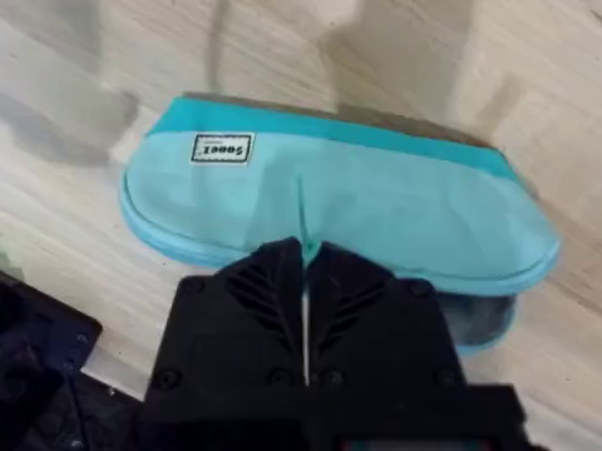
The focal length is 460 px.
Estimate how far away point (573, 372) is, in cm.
35.4
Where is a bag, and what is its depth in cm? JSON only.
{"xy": [399, 214], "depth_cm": 22.1}
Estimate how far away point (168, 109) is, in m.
0.274
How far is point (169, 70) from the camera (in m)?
0.277
